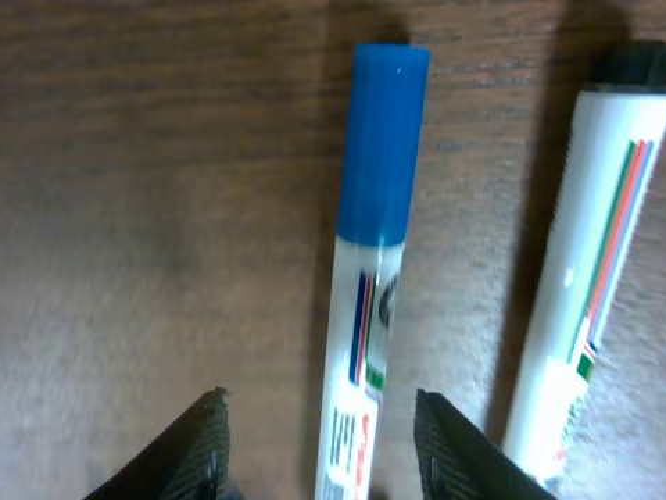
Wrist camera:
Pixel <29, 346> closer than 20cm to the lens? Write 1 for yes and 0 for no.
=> 1
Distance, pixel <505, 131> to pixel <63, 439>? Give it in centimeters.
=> 15.3
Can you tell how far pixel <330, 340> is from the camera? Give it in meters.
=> 0.107
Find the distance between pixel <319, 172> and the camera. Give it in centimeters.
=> 10.3
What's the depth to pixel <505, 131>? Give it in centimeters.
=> 9.9
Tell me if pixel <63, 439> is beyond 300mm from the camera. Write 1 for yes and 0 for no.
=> 0
